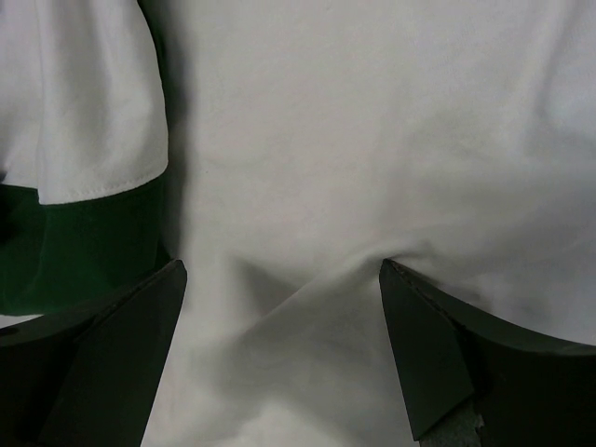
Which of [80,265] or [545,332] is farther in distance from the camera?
[80,265]

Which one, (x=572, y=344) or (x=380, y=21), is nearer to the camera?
(x=572, y=344)

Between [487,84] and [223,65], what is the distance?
0.110 meters

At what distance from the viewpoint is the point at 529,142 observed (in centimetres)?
11.7

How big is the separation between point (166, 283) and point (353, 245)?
74 millimetres

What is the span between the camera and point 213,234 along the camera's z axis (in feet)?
0.609

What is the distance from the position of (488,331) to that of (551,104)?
79 mm

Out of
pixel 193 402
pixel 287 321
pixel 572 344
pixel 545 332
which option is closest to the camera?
pixel 572 344

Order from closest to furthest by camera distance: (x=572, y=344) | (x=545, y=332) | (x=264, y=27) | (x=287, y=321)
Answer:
1. (x=572, y=344)
2. (x=545, y=332)
3. (x=264, y=27)
4. (x=287, y=321)

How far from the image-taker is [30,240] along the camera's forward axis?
0.220m

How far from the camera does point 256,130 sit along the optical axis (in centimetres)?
16.3

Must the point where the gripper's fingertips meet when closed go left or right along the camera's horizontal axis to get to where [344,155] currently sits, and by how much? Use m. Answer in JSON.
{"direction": "right", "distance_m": 0.025}

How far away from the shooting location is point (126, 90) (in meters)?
0.160

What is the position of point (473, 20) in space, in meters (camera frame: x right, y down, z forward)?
(0.057, -0.068, 0.118)

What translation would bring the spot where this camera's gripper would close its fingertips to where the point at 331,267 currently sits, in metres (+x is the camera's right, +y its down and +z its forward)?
(0.021, 0.000, 0.008)

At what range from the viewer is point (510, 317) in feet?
0.422

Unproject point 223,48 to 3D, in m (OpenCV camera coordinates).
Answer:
(-0.034, -0.081, 0.163)

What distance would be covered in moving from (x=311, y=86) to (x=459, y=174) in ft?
0.221

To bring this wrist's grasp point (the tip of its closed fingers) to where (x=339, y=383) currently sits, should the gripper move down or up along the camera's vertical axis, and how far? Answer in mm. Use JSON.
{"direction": "down", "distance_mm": 54}

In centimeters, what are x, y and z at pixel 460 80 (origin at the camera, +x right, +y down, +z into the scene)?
(5.5, -5.0, 12.3)

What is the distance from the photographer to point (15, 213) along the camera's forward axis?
0.230m

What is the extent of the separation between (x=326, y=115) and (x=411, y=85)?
0.034m

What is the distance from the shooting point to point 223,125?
171mm

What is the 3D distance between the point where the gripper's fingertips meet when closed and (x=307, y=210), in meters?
0.028

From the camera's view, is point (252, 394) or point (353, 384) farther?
point (252, 394)

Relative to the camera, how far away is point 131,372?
0.103 metres

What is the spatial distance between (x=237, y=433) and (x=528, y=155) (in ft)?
0.644
